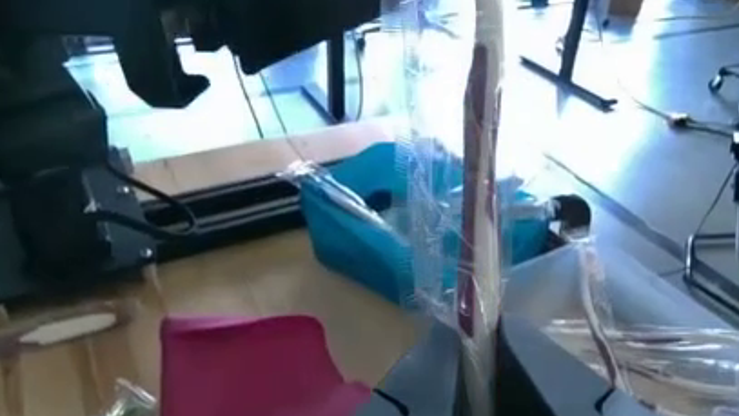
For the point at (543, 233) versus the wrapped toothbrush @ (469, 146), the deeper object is the point at (543, 233).
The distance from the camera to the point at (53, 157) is 43 cm.
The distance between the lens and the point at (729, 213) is 214 cm.
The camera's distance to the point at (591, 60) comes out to 350 cm.
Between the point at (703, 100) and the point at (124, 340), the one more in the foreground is the point at (124, 340).
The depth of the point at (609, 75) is 330 cm.
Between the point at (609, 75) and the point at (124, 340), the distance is 337 cm.
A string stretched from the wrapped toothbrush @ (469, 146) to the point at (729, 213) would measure 245 cm.
